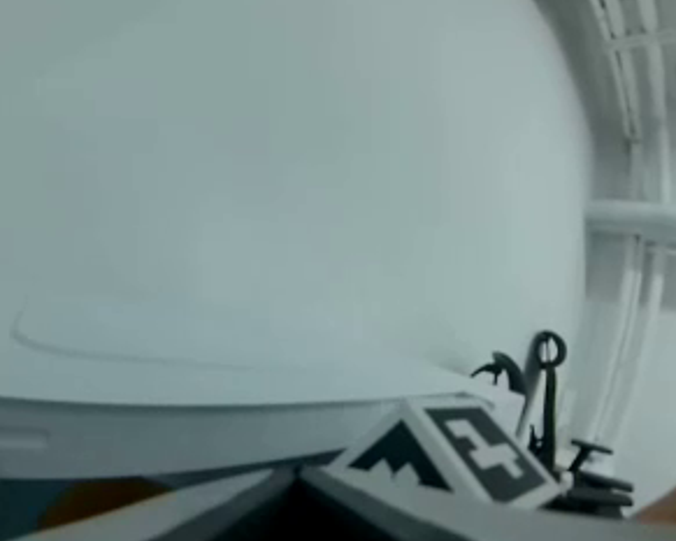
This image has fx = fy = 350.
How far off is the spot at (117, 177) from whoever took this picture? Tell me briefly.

From the lens, the spot at (117, 177) is about 36.3cm away.

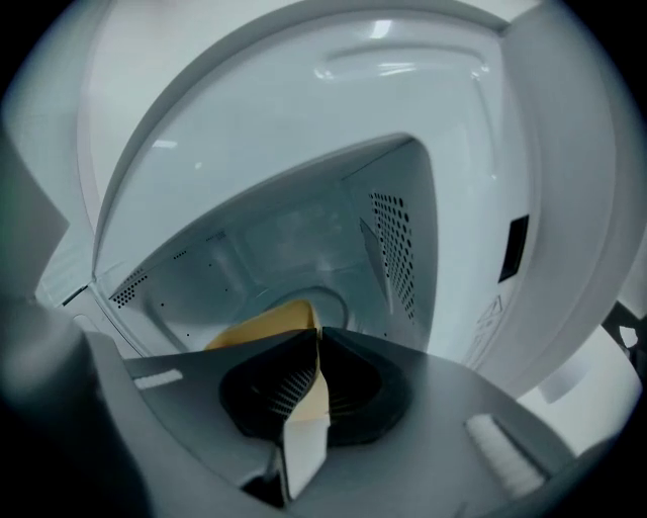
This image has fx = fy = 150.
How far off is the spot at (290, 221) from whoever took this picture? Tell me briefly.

From the lens, the spot at (290, 221) is about 28.9cm away.

